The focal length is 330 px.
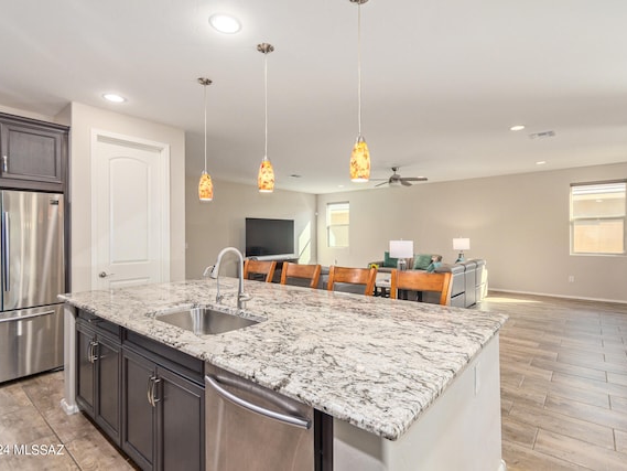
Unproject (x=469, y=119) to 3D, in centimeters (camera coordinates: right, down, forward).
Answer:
(172, -127, 361)

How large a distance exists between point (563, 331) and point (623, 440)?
2564 mm

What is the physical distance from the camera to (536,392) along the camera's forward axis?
2.66 metres

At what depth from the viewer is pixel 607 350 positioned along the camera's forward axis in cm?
354

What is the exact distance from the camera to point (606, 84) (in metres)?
2.72

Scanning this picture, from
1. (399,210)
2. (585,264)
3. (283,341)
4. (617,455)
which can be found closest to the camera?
(283,341)

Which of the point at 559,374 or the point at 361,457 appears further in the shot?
the point at 559,374

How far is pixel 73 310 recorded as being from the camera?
7.83ft

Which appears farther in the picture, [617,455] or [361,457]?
[617,455]

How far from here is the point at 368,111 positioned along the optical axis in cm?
341

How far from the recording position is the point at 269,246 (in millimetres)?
8426

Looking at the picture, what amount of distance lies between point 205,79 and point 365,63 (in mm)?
1294

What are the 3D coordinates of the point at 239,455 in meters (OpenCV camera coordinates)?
(-0.25, 0.75, 1.15)

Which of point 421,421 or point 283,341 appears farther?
point 283,341

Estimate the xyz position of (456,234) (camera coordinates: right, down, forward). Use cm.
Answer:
(334, -3, 766)

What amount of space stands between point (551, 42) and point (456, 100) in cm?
100

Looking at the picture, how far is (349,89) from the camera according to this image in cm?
290

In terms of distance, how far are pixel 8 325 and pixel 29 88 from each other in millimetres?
2051

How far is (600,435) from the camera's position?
209cm

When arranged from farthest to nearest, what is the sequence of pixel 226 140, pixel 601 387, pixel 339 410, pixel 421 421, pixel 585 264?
pixel 585 264 → pixel 226 140 → pixel 601 387 → pixel 421 421 → pixel 339 410

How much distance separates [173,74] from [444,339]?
2.69 metres

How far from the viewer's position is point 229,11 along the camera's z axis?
1893 millimetres

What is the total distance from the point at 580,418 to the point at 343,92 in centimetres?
308
